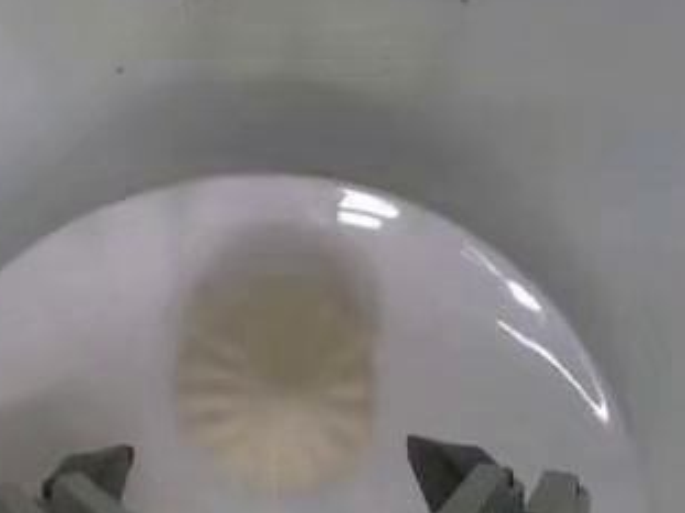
What's the 3D distance pixel <551, 415> to pixel <540, 117>? Report lengths in cm.
13.2 cm.
Is pixel <551, 415> more than 60 cm from where the picture was taken?
No.
Estimate depth: pixel <518, 276>. Report lengths in cm.
30.5 cm.
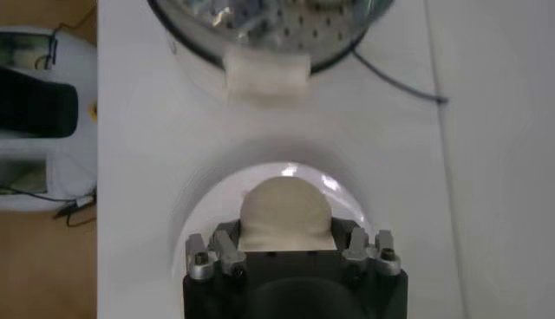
What's the 3D distance pixel <46, 221> to pixel <131, 231>? Report lengths in cm.
90.9 cm.
Is pixel <300, 176> more than 20 cm from where the picture was taken?
Yes.
Estimate depth: pixel <47, 159>. Report lengths in cm.
86.1 cm.
